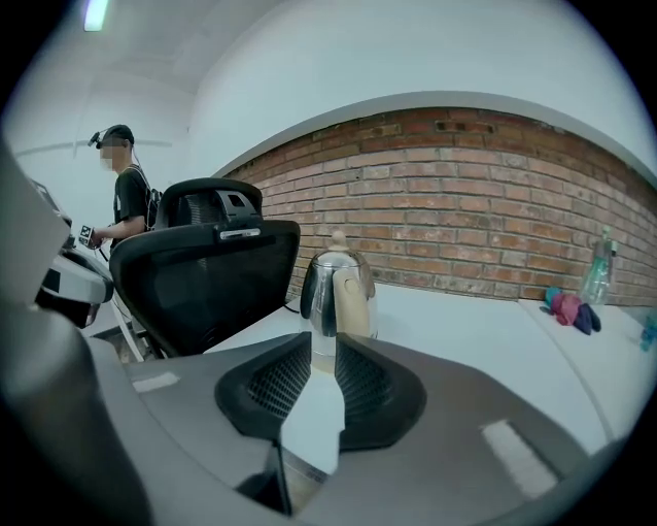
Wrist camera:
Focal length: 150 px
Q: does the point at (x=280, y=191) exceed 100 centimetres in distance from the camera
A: No
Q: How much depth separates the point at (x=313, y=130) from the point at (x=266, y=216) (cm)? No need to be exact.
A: Approx. 35 centimetres
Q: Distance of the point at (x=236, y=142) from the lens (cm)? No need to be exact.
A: Approx. 75 centimetres
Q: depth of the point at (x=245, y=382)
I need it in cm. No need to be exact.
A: Approx. 5 centimetres
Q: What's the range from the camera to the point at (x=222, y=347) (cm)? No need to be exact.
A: Approx. 30 centimetres
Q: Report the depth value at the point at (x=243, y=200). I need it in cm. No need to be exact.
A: Approx. 31 centimetres
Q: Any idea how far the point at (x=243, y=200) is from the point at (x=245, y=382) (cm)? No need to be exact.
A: Approx. 35 centimetres
